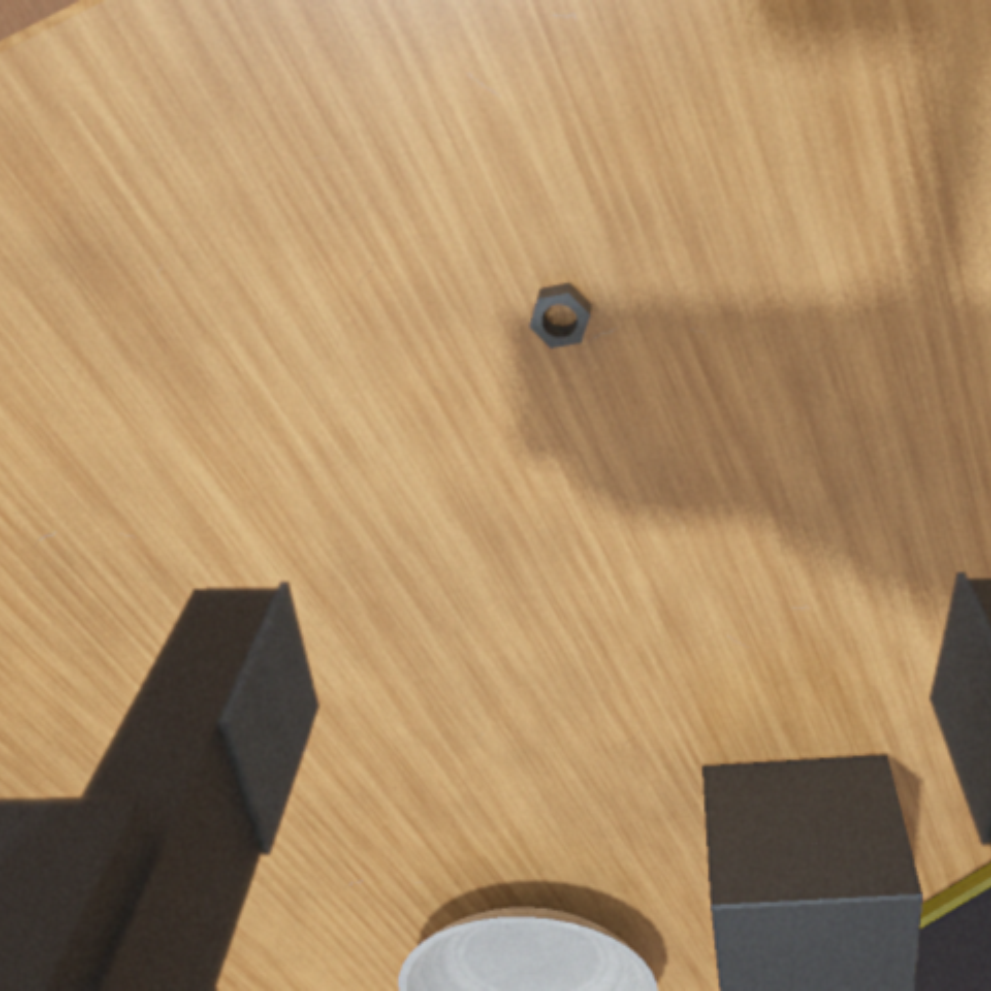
Operator: Right or left: which way to slide the gripper toward the nut @ (x=554, y=331)?
Robot: left
Operator: Side offset from my fingertips to the box @ (x=810, y=876)?
Robot: right by 5.4 centimetres
Operator: lateral delta fingertips to the bowl @ (x=525, y=956)
Robot: left by 3.7 centimetres
Operator: For the point at (x=393, y=911), what's the left/right correction for the gripper?
Robot: left by 8.5 centimetres
Operator: Side offset from my fingertips to the point at (x=325, y=131)?
Robot: left by 6.4 centimetres
Operator: How far is the nut @ (x=554, y=331) in front of your fingers, counting only the gripper's forward direction?
Robot: 12.1 centimetres
Operator: Along the line the hand is pointing, how far ahead of the fingertips does the bowl @ (x=525, y=956) lie?
Robot: 12.4 centimetres
Operator: how much distance between gripper fingers and the point at (x=38, y=655)
Robot: 25.1 centimetres
